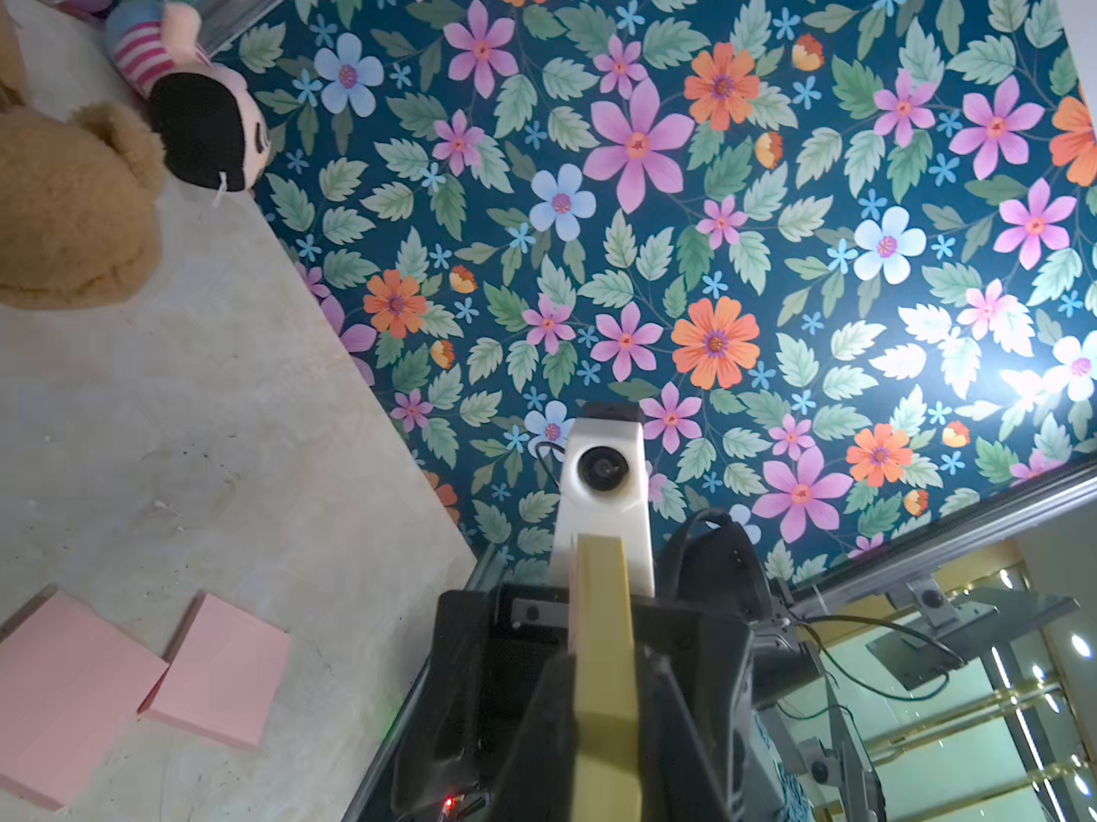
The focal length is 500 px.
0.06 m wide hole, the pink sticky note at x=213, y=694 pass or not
No
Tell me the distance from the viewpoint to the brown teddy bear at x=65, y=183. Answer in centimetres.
30.3 cm
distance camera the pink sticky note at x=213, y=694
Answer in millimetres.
355 mm
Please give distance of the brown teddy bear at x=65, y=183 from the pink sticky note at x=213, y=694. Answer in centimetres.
33.0 cm
